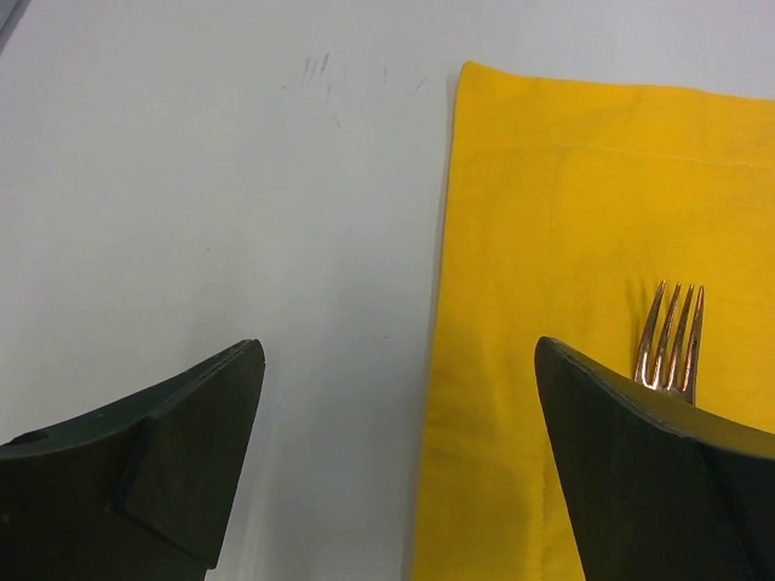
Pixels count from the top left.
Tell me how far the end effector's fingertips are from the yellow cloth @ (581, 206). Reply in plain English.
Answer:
The yellow cloth @ (581, 206) is 118 millimeters away.
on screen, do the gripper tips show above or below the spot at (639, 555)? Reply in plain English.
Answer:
The gripper tips appear above the spot at (639, 555) in the photo.
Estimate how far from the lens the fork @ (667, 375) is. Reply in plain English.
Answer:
The depth is 179 millimeters.
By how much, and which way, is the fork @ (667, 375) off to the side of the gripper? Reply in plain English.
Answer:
104 millimeters right, more or less.
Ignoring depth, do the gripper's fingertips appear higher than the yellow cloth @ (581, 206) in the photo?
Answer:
No.
